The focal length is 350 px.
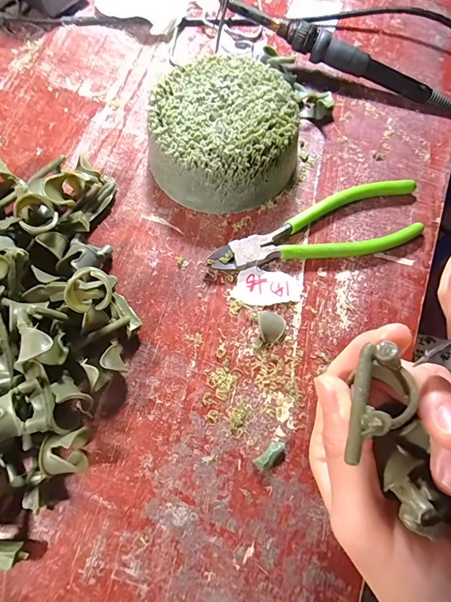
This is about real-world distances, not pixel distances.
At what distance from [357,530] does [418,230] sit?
0.203m

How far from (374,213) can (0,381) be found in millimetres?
264

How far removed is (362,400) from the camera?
10.9 centimetres

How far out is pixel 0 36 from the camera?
30.4 centimetres

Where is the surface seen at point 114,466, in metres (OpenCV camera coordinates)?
(-0.064, 0.095, 0.201)

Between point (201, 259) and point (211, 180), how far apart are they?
0.053 m

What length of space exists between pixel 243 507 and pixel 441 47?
410mm

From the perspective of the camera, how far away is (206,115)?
0.747ft

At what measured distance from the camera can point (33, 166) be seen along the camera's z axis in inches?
10.41

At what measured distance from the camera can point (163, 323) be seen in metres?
0.228

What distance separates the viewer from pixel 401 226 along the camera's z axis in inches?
10.10

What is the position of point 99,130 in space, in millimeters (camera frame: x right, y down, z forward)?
(-101, -137, 276)

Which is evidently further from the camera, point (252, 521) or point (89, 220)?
point (89, 220)

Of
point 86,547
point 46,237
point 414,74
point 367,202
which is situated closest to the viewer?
point 86,547

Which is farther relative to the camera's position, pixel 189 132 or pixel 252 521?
pixel 189 132

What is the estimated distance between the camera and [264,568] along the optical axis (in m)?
0.187

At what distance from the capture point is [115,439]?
0.674 feet

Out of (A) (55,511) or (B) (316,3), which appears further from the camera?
(B) (316,3)

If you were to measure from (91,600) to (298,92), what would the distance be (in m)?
0.364

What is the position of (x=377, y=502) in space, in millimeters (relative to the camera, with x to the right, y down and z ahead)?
(52, 69, 120)

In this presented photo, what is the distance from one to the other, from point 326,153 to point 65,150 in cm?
20.6

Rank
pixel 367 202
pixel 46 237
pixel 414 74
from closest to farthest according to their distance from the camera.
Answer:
pixel 46 237, pixel 367 202, pixel 414 74

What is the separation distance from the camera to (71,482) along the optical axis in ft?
0.649
